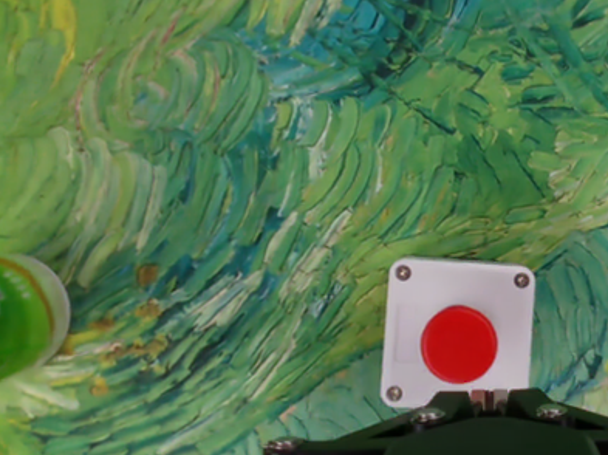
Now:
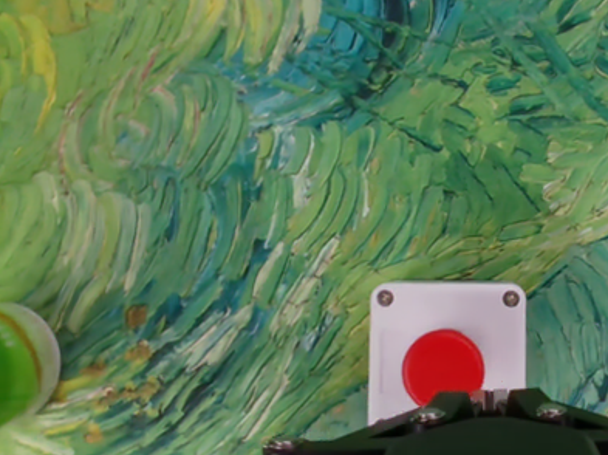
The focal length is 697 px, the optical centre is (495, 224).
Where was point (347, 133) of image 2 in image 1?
[364, 110]
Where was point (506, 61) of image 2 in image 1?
[521, 51]
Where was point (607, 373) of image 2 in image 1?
[597, 353]
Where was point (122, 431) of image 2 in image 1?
[128, 385]
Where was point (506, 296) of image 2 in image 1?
[517, 277]
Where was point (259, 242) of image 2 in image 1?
[273, 210]
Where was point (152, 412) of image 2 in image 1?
[159, 369]
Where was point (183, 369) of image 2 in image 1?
[192, 328]
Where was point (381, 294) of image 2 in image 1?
[399, 269]
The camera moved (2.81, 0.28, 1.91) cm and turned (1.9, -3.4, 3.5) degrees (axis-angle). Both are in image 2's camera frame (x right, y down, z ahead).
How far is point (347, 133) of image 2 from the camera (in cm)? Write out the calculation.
In image 1: (364, 110)
Lens distortion: small
Without the rotation = (364, 110) rotated by (-1.9, 3.4, -3.5) degrees = (401, 141)
Shift in x = 401 - 347 = 54 px
Pixels from centre = 401 - 495 = -94 px
Depth = (focal length * move right - pixels from centre * move ahead) / shift = (697 * 2.81 - (-94) * 1.91) / 54 = (1958.57 - (-179.54)) / 54 = 2138.11 / 54 = 39.6 cm
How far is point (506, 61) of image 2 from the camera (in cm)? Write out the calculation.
In image 1: (521, 51)
Lens distortion: small
Without the rotation = (521, 51) rotated by (-1.9, 3.4, -3.5) degrees = (552, 72)
Shift in x = 552 - 506 = 46 px
Pixels from centre = 552 - 495 = 57 px
Depth = (focal length * move right - pixels from centre * move ahead) / shift = (697 * 2.81 - 57 * 1.91) / 46 = (1958.57 - 108.87) / 46 = 1849.7 / 46 = 40.2 cm
